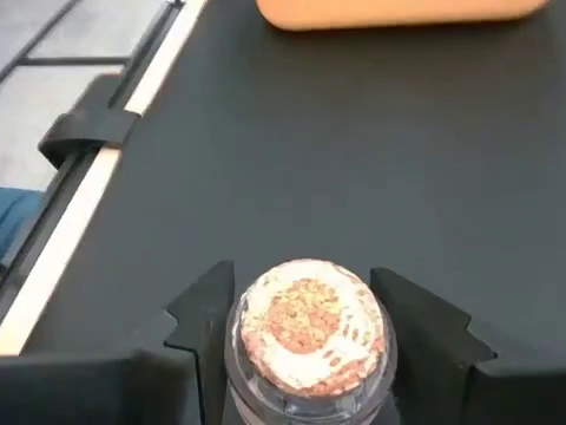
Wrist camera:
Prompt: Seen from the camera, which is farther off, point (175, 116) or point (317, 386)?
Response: point (175, 116)

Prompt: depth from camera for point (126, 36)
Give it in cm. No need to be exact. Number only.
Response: 193

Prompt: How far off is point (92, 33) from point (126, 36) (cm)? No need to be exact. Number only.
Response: 23

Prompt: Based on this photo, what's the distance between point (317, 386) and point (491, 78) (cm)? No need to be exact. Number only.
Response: 20

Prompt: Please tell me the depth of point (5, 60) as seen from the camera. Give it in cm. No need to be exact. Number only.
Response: 195

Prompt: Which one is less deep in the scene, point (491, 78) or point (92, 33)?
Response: point (491, 78)

